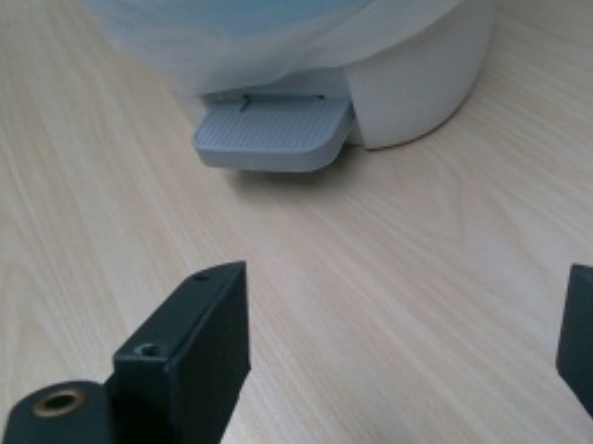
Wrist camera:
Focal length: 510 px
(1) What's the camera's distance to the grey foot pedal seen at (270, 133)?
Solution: Roughly 8.4in
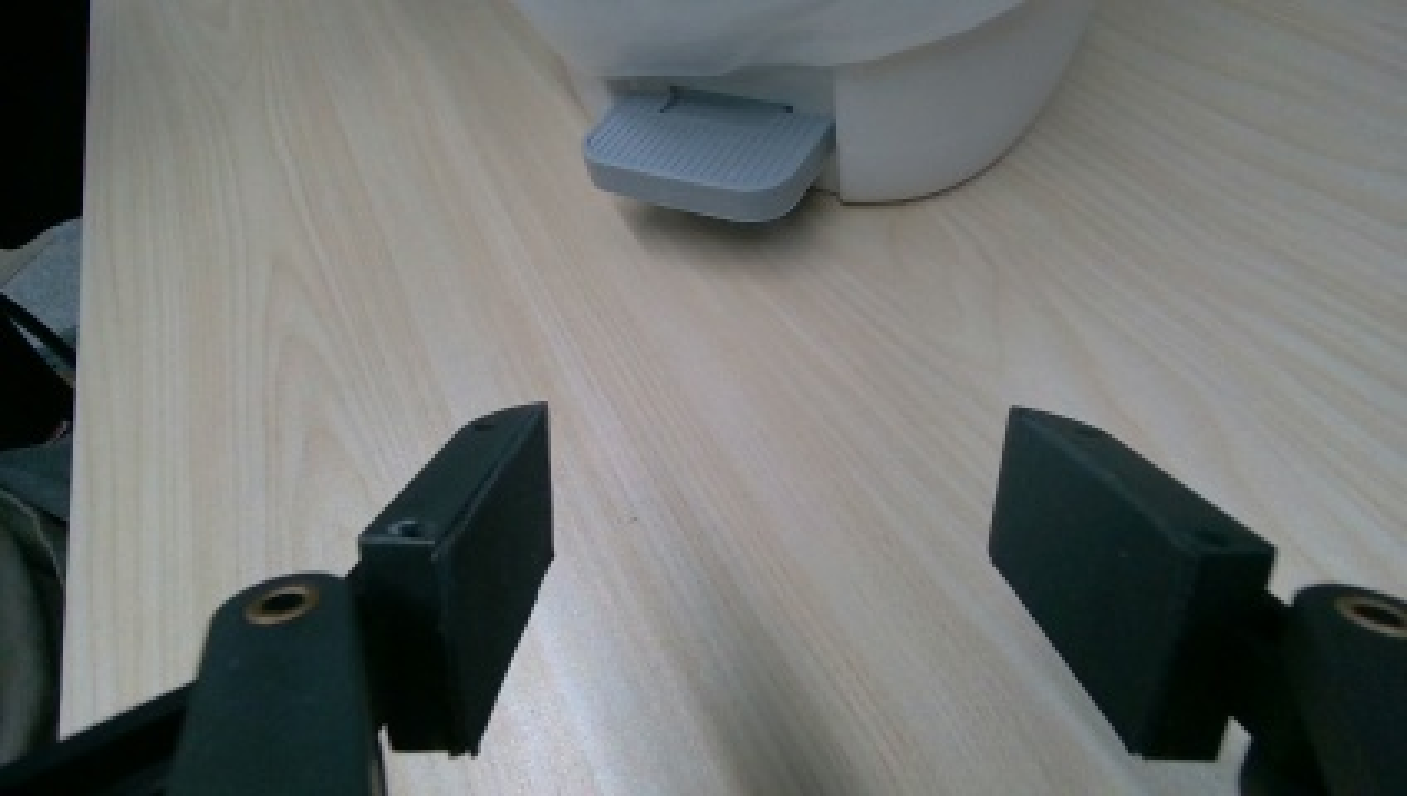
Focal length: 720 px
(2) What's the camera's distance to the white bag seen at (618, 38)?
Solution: Roughly 7.3in
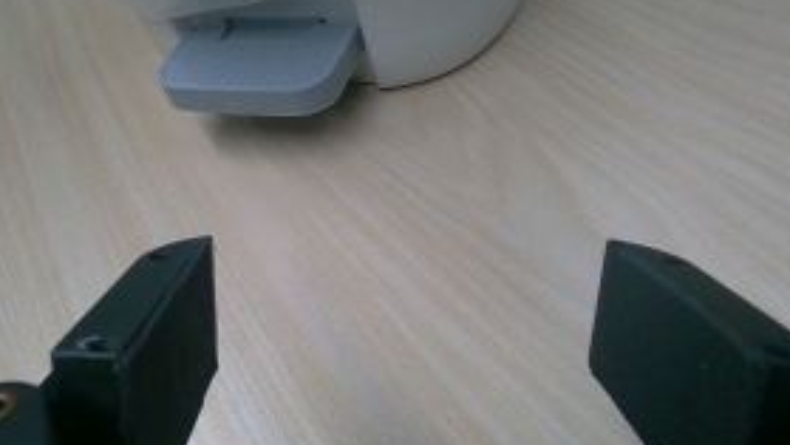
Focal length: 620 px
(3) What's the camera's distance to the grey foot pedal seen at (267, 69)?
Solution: Roughly 8.0in
